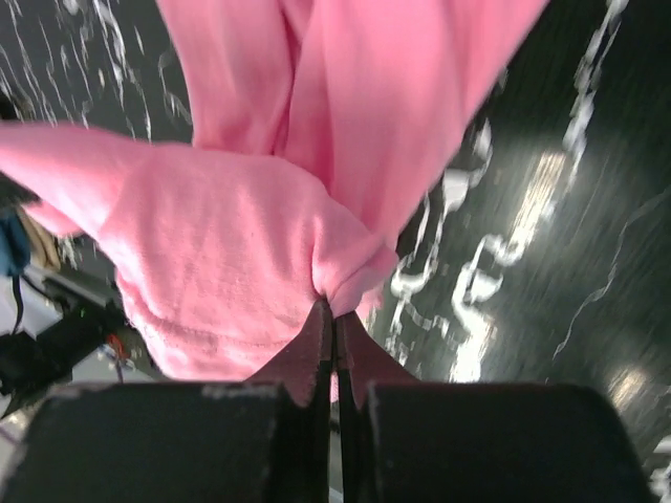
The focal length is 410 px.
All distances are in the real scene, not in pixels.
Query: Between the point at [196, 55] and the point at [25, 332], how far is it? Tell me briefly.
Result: About 444 millimetres apart.
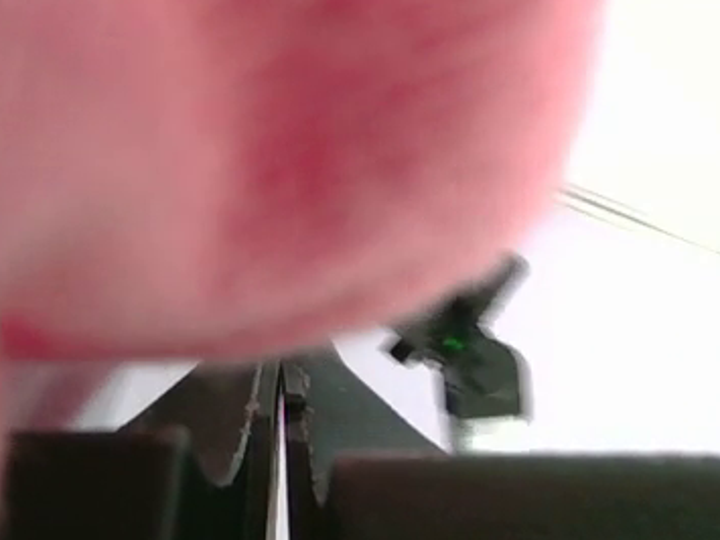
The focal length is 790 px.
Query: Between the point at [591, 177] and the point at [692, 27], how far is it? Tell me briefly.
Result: About 349 millimetres apart.
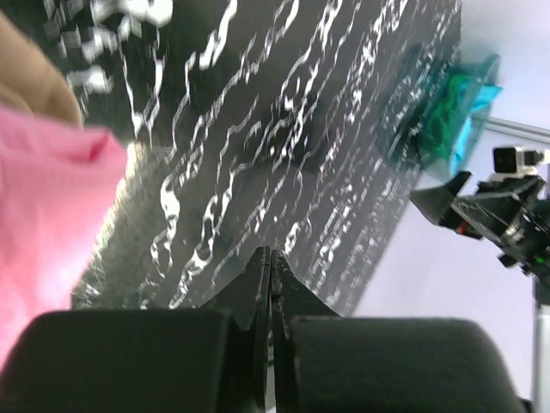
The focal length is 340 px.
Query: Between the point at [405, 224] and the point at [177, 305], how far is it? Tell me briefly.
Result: About 825 millimetres apart.
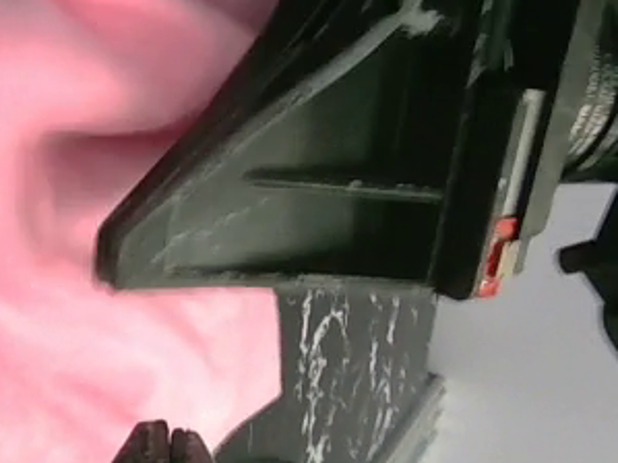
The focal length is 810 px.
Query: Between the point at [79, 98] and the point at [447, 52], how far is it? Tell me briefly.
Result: About 84 millimetres apart.
